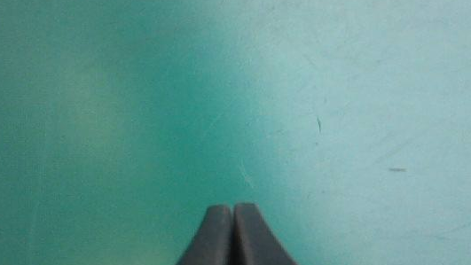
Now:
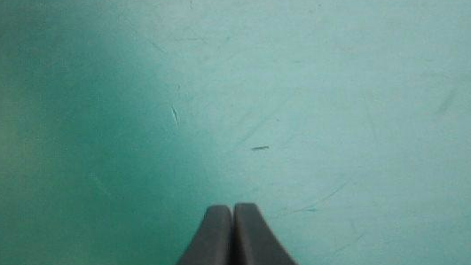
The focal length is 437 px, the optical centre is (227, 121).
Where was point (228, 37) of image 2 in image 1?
[379, 61]
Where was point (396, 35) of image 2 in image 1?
out of view
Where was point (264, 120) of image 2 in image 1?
[405, 144]
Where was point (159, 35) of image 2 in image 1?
[312, 50]
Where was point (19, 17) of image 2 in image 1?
[191, 18]
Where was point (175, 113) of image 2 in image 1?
[318, 124]
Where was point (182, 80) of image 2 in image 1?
[329, 94]
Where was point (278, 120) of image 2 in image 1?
[418, 147]
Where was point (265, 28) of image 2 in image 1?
[417, 57]
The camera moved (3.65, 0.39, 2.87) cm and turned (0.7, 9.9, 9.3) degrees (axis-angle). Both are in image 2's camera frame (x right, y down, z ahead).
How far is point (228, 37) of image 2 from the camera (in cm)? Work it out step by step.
Match in image 1: (379, 61)
Lens distortion: small
Corrected for the turn = (379, 61) rotated by (-0.7, -9.9, -9.3) degrees = (288, 52)
Shift in x = 288 - 228 = 60 px
Pixels from centre = 288 - 227 = 61 px
Depth = (focal length * move right - pixels from centre * move ahead) / shift = (437 * 3.65 - 61 * 2.87) / 60 = (1595.05 - 175.07) / 60 = 1419.98 / 60 = 23.7 cm
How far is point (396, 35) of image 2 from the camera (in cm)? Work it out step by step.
Match in image 1: out of view, so can't triangulate
Depth by eye: about 23.5 cm
